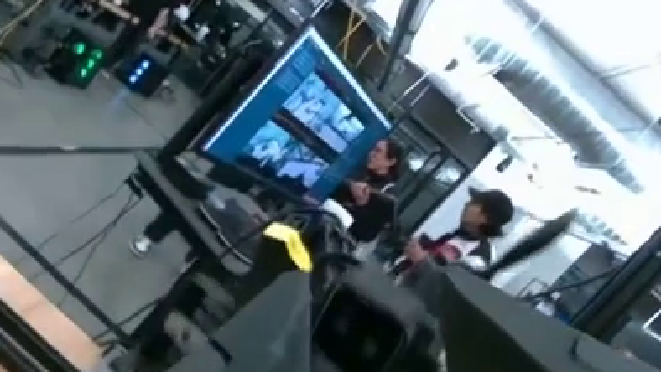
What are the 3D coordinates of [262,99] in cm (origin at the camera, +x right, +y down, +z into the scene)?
(-16.8, -21.2, 133.5)

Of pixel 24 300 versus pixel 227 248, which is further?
pixel 227 248

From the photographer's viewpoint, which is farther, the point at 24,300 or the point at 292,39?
the point at 292,39

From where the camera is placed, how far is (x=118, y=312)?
2.663m

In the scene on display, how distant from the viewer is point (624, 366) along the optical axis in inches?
2.60

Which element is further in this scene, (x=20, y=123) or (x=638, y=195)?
(x=638, y=195)

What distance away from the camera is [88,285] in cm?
265.3

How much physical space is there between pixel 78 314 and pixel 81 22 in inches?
122.54

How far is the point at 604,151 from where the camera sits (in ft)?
14.665

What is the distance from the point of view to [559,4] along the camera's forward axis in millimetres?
4010

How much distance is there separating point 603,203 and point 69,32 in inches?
190.04

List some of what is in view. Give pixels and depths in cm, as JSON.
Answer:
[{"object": "monitor", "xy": [301, 121], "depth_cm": 150.9}]

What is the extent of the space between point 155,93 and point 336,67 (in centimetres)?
423.3

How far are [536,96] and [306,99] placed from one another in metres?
3.632

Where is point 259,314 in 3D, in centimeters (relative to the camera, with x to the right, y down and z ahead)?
(-1.1, 2.0, 8.4)

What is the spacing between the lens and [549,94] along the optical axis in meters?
4.474

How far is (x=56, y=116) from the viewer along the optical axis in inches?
161.45

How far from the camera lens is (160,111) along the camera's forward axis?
5.320m
